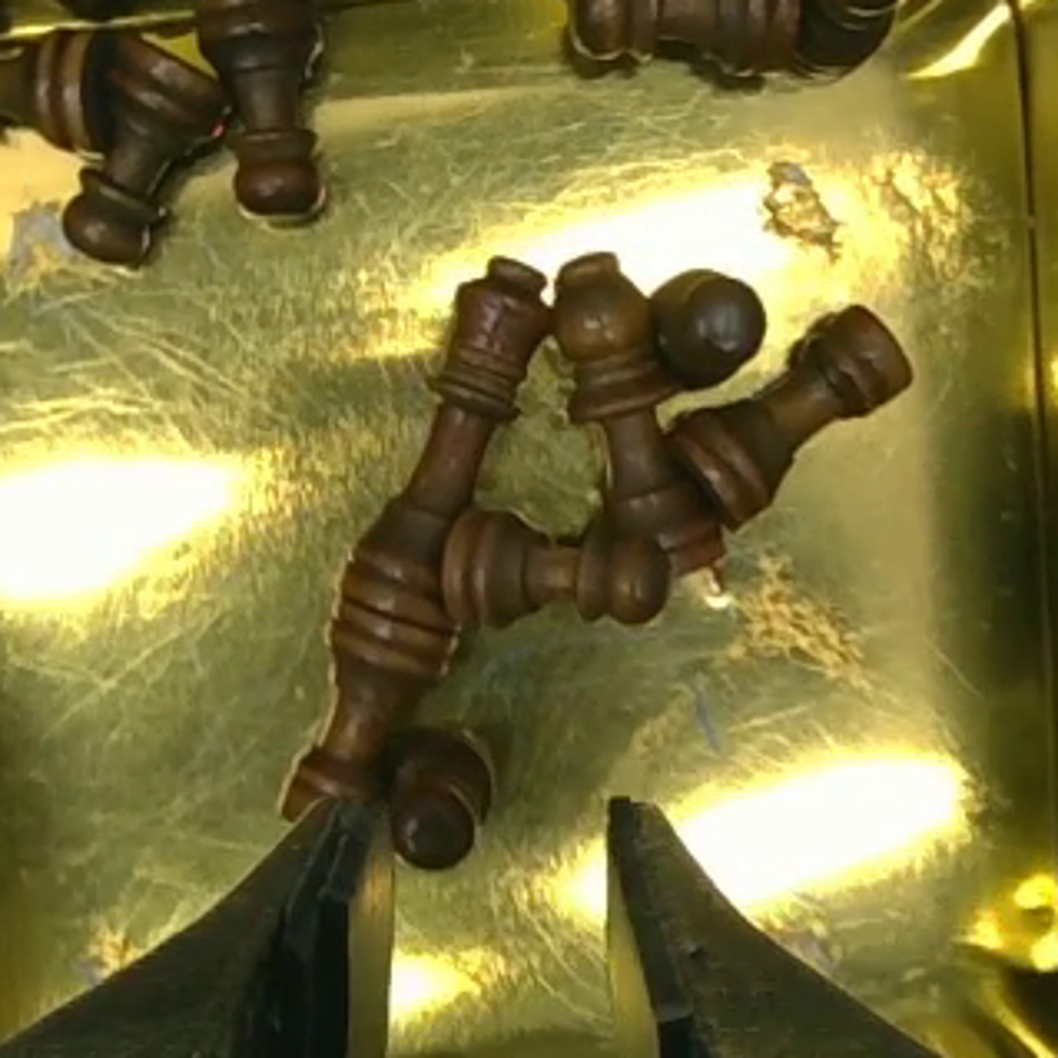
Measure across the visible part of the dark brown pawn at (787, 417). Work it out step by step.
True size ≈ 3.1 cm
Edges: (699, 479), (896, 343)
Apparent size = √((896 − 699)² + (479 − 343)²) = 239 px
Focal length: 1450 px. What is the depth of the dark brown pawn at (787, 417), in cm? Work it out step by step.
Distance = focal length × true size / apparent size = 1450 × 3.1 / 239 = 18.8 cm
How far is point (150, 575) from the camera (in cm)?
20.3
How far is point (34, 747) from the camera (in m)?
0.206
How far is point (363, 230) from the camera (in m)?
0.197
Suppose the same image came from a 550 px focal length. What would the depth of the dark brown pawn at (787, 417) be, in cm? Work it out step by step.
Distance = focal length × true size / apparent size = 550 × 3.1 / 239 = 7.1 cm
